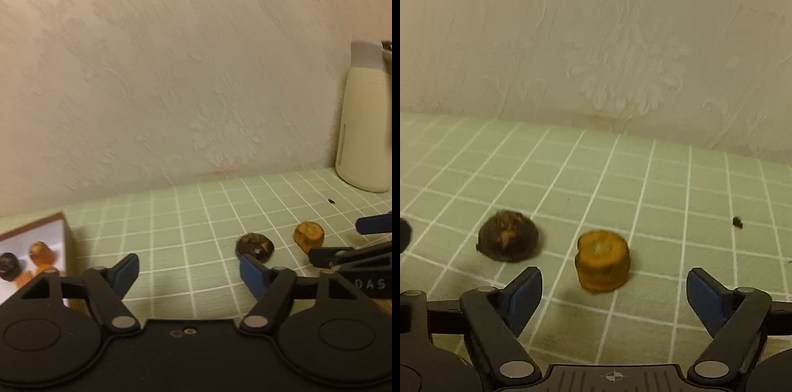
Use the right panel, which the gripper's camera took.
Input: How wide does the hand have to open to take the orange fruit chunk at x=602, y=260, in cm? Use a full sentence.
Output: The orange fruit chunk at x=602, y=260 has a width of 3.3 cm.
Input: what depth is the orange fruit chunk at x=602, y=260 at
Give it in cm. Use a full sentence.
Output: Looking through the camera, the orange fruit chunk at x=602, y=260 is about 18.8 cm away.
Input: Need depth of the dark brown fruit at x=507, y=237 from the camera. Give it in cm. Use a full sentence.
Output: The image puts the dark brown fruit at x=507, y=237 at a depth of 20.2 cm.
